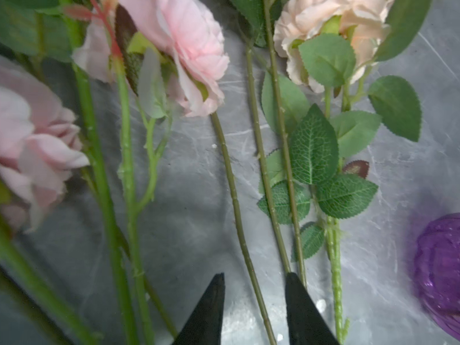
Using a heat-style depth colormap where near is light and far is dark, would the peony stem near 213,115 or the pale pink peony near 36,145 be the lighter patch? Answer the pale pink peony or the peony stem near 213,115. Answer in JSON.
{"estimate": "the pale pink peony"}
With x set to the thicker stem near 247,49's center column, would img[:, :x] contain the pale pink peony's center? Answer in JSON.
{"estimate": "yes"}
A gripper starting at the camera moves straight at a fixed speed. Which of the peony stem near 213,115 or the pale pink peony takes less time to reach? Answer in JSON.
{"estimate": "the pale pink peony"}
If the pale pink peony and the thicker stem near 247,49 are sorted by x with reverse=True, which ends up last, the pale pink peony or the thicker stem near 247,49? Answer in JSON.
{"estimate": "the pale pink peony"}
